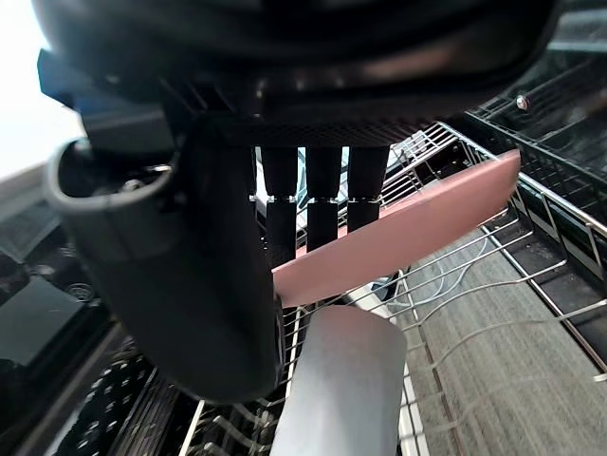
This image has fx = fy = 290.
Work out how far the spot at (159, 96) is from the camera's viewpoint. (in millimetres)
Depth: 46 mm.
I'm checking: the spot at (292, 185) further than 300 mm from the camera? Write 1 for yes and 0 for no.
0
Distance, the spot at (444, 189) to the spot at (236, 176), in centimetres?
I'd say 7.2 cm.
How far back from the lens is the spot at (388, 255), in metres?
I'd estimate 0.098 m.
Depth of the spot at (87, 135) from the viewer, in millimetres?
Depth: 48 mm.
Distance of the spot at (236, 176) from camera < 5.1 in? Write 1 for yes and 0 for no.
1
